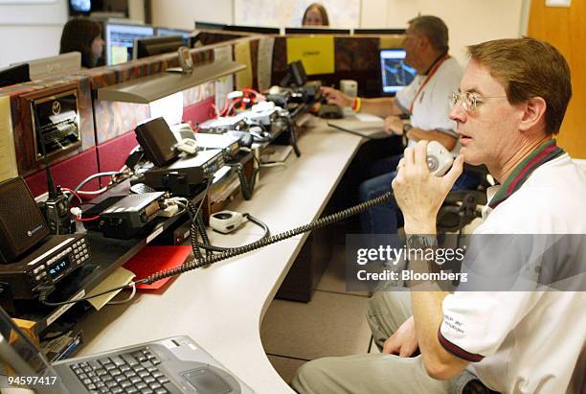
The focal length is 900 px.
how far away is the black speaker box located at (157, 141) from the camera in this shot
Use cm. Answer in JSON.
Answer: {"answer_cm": 267.1}
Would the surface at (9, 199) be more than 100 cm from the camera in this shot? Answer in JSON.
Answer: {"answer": true}
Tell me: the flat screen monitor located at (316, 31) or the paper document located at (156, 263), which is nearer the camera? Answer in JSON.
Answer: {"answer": "paper document"}
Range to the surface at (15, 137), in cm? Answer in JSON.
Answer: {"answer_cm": 238.4}
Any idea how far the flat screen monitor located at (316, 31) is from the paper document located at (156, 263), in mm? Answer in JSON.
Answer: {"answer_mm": 2456}
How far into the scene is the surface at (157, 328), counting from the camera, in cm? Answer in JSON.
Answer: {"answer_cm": 221.8}
